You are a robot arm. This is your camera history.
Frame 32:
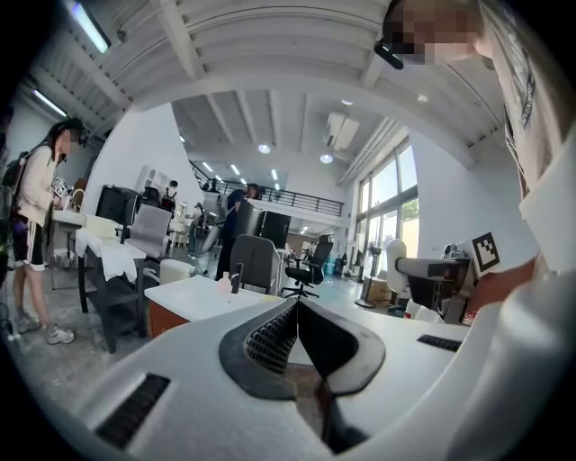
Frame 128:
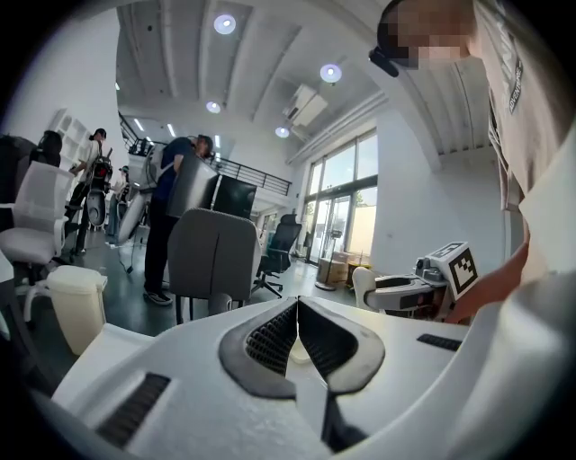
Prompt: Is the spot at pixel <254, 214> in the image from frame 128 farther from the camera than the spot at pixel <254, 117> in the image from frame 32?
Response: Yes.

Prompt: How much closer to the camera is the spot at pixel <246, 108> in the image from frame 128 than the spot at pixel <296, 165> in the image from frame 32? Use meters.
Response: 2.04

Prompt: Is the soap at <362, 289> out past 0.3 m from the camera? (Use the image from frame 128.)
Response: No.

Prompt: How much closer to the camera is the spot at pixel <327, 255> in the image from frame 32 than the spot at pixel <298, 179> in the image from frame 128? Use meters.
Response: 3.87

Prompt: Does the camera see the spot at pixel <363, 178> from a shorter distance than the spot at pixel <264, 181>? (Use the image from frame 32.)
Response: Yes.

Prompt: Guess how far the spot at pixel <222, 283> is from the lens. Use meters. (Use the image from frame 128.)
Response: 0.55

